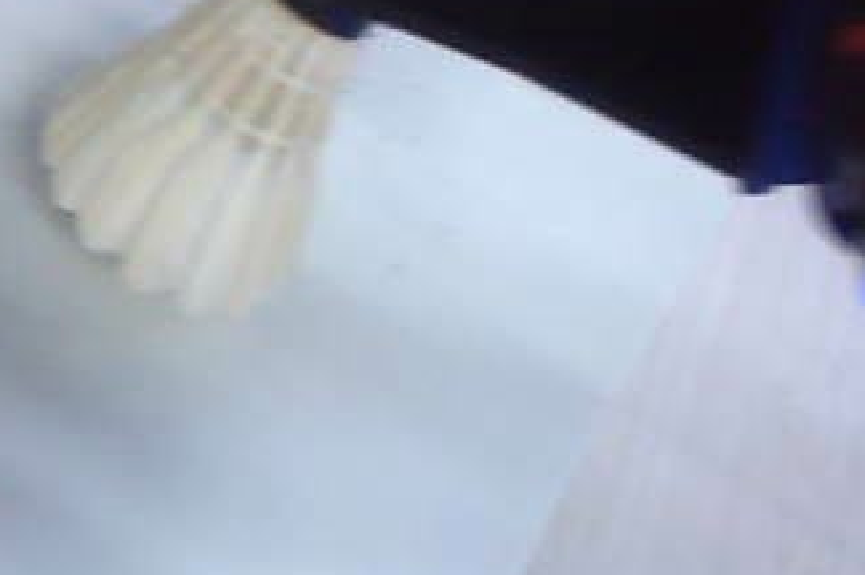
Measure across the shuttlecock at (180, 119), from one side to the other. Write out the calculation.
Physical size ~ 5.6 cm
Edge pixels: (106, 64), (309, 215)
Size in the image = sqrt((309 - 106)**2 + (215 - 64)**2) = 253 px
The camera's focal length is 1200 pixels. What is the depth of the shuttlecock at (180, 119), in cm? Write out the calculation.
Distance = focal length * physical size / size in the image = 1200 * 5.6 / 253 = 26.6 cm
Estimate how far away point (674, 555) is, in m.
0.364
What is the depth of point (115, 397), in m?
0.258
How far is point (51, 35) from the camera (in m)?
0.308
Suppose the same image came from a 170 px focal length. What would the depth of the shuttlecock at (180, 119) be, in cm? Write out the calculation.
Distance = focal length * physical size / size in the image = 170 * 5.6 / 253 = 3.8 cm
